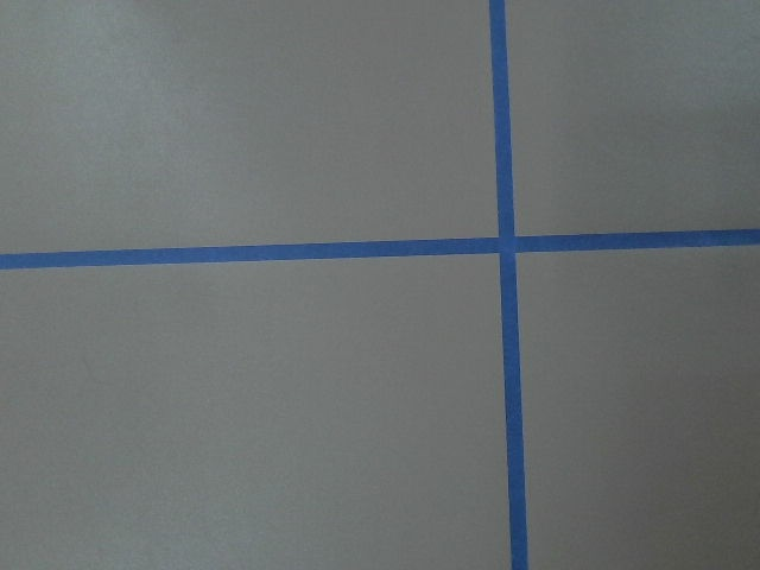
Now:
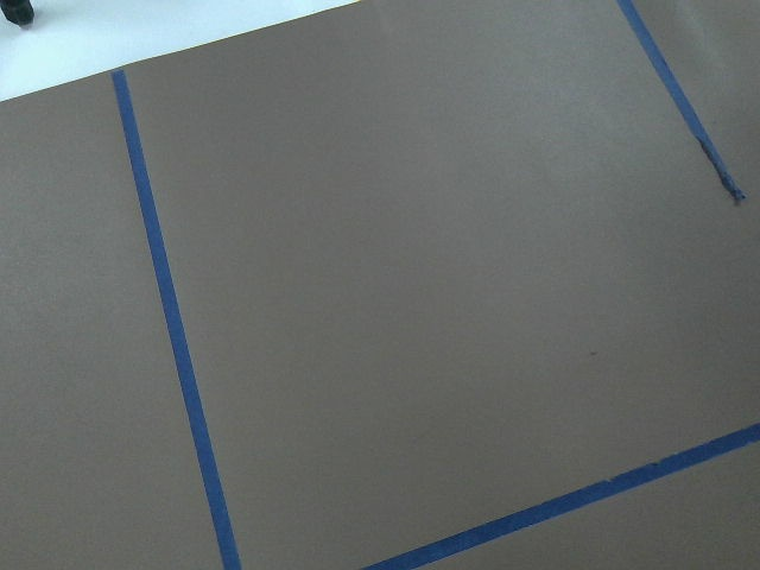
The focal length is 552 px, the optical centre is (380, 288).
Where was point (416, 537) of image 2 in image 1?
[683, 227]
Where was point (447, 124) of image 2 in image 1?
out of view
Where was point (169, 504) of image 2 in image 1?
[449, 132]
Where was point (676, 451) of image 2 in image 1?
out of view
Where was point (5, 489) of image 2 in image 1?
[297, 78]
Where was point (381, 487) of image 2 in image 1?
[661, 173]
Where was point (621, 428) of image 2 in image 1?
out of view
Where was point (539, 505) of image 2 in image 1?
out of view
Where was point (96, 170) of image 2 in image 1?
out of view
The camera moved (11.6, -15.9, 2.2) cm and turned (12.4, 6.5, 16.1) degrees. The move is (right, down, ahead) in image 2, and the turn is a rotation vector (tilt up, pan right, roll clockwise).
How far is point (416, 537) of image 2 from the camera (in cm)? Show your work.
Match in image 1: (683, 227)
Lens distortion: small
With the camera's turn undone = (683, 227) rotated by (-12.4, -6.5, -16.1) degrees = (592, 277)
Disparity in y = 277 - 537 = -260 px
Pixels from centre = 277 - 288 = -11 px
Depth = (focal length × move down - pixels from centre × move ahead) / disparity = (552 × (-15.9) - (-11) × 2.2) / (-260) = (-8776.8 - (-24.2)) / (-260) = -8752.6 / (-260) = 33.7 cm
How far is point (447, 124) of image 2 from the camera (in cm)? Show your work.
Match in image 1: out of view, so can't triangulate
Depth ≈ 41.5 cm
